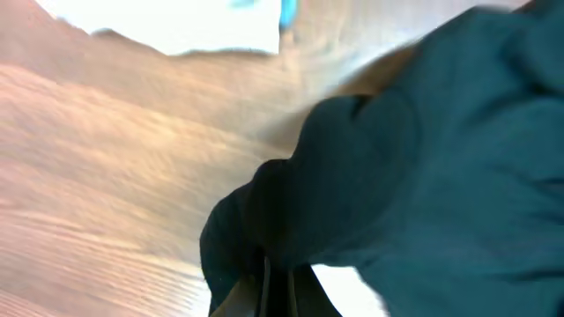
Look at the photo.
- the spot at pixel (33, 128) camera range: 349 millimeters.
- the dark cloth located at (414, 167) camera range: 291 millimeters.
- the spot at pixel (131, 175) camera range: 338 millimeters.
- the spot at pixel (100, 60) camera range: 333 millimeters.
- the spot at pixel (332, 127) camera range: 294 millimeters.
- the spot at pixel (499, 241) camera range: 289 millimeters.
